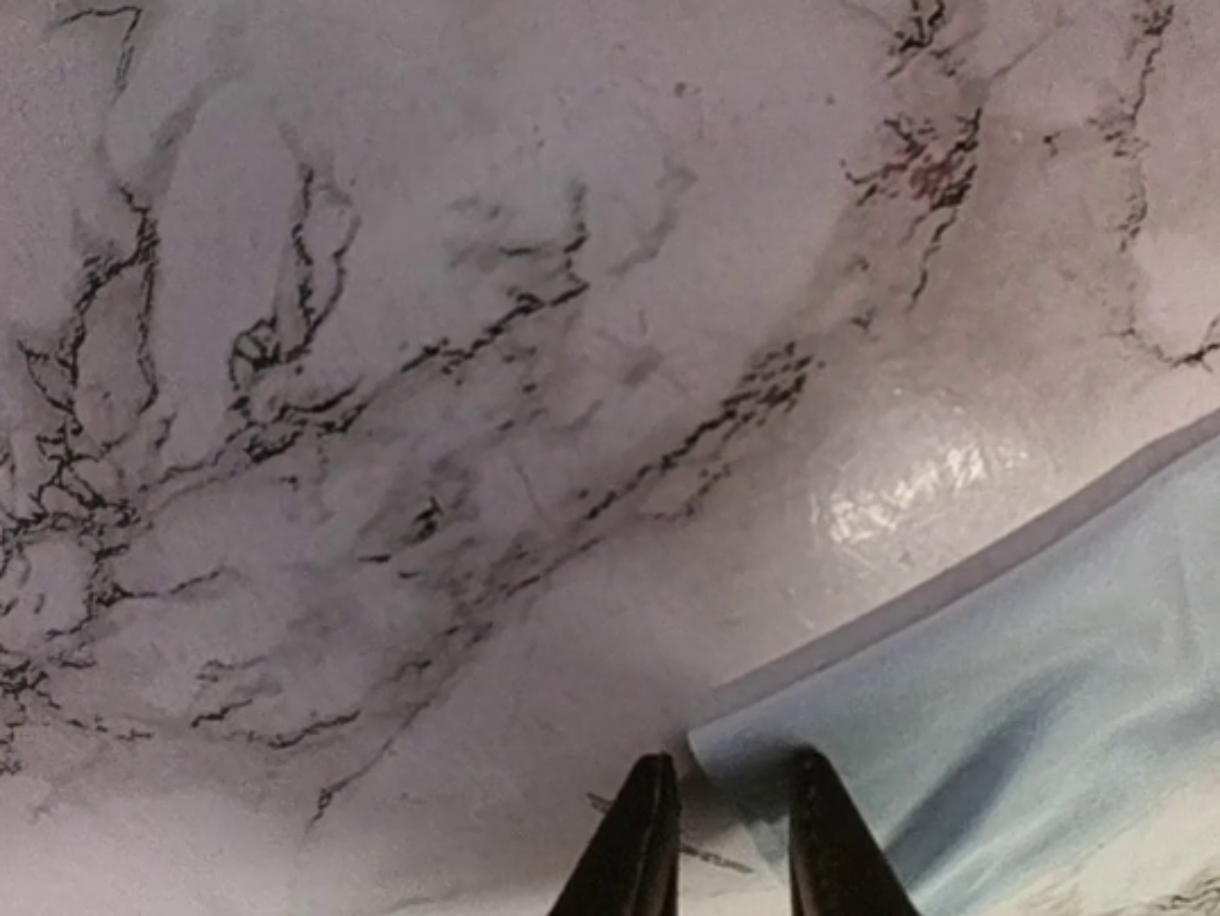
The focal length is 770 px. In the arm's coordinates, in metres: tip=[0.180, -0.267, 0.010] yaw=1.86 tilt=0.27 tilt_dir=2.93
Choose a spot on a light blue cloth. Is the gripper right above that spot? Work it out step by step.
Light blue cloth: at (1007, 728)
Where the gripper would land: (730, 772)
Gap right in the image ~ 0.040 m
Gap up in the image ~ 0.002 m
Image right, in the arm's axes = (cos(yaw), sin(yaw)) = (cos(1.86), sin(1.86)) = (-0.285, 0.958)
Image up, in the arm's axes = (-sin(yaw), cos(yaw)) = (-0.958, -0.285)
Move = gap right * image right + gap up * image up = 0.040 * (-0.285, 0.958) + 0.002 * (-0.958, -0.285) = (-0.013, 0.038) m
Goal = tip + move = (0.180, -0.267) + (-0.013, 0.038) = (0.167, -0.229) m
Distance to move = sqrt((-0.013)**2 + 0.038**2) = 0.040 m
Lined up (within 0.02 m)? 0.040 >= 0.02, so no
